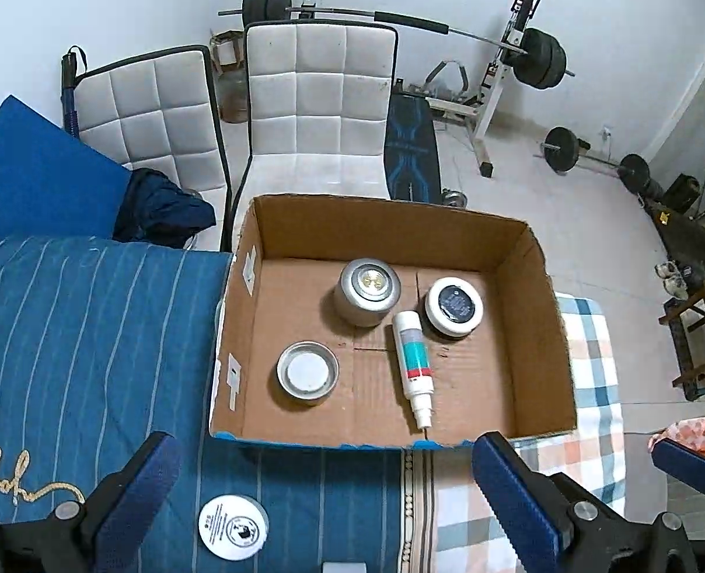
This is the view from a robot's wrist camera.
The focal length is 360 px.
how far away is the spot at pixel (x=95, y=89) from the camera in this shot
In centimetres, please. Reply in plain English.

Looking through the camera, the spot at pixel (x=95, y=89) is about 61.1 centimeters away.

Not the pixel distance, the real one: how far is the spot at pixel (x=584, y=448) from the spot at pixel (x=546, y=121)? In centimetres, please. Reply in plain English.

In the real scene, the spot at pixel (x=584, y=448) and the spot at pixel (x=546, y=121) are separated by 227.7 centimeters, point to point.

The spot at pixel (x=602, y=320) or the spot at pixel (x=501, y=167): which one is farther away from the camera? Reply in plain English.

Looking at the spot at pixel (x=602, y=320) and the spot at pixel (x=501, y=167), the one further back is the spot at pixel (x=501, y=167).

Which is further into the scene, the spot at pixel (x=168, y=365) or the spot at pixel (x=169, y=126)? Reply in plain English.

When the spot at pixel (x=168, y=365) and the spot at pixel (x=169, y=126) are compared by camera distance, the farther is the spot at pixel (x=169, y=126).

